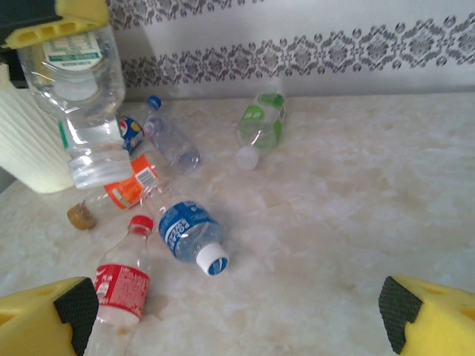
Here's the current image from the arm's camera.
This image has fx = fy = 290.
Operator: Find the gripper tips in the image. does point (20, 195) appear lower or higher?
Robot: higher
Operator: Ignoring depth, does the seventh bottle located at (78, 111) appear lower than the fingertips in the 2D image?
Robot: no
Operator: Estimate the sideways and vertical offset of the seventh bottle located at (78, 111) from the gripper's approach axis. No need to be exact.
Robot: left by 11 cm and up by 3 cm
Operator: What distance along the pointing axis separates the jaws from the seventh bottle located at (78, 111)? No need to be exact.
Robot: around 13 cm
